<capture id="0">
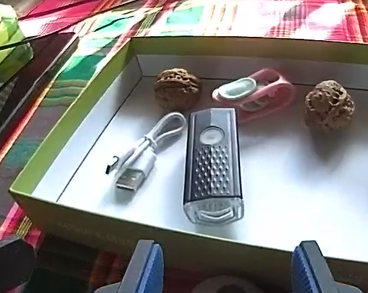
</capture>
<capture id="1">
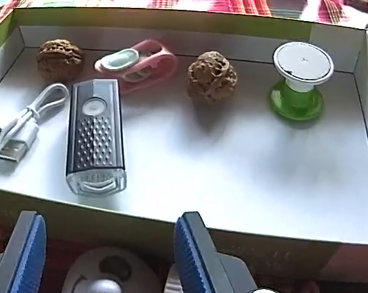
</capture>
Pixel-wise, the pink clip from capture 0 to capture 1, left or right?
Left.
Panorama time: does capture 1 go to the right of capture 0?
Yes.
